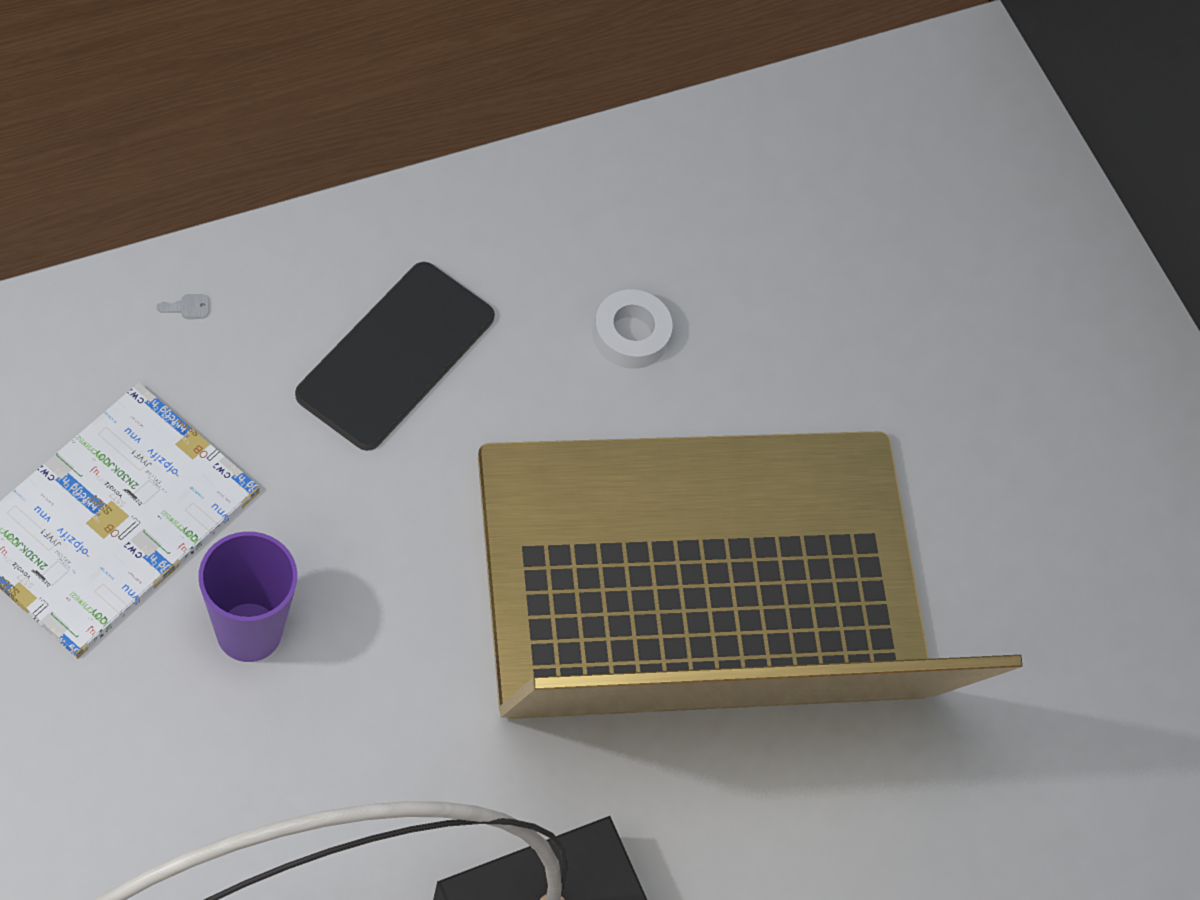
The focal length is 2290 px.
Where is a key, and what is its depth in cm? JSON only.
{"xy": [187, 306], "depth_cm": 171.5}
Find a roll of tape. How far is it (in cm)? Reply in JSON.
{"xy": [641, 311], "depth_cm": 175.4}
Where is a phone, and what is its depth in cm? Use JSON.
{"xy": [394, 356], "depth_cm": 171.3}
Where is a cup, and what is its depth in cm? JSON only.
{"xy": [248, 590], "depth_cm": 159.6}
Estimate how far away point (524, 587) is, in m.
1.636
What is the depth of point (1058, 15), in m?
1.879
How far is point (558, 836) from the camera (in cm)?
151.9
